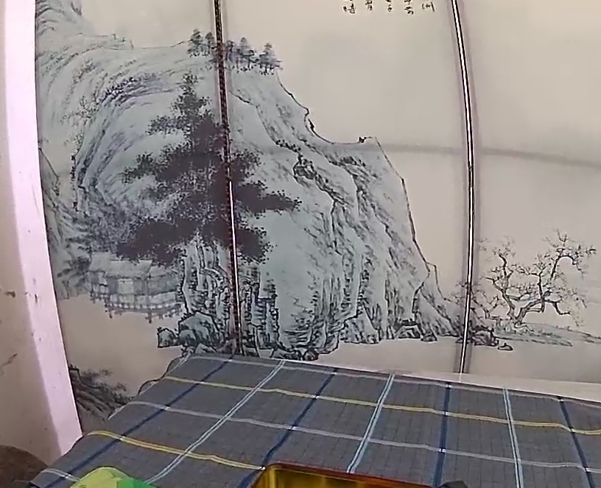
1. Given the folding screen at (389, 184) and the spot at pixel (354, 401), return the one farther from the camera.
the folding screen at (389, 184)
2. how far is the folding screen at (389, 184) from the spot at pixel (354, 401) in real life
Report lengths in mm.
441mm
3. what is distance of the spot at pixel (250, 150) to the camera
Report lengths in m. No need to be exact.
0.93m
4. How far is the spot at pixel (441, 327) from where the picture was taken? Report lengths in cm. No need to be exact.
92cm
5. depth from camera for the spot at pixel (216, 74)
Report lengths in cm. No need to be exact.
92cm
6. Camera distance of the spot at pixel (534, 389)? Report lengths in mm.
704mm
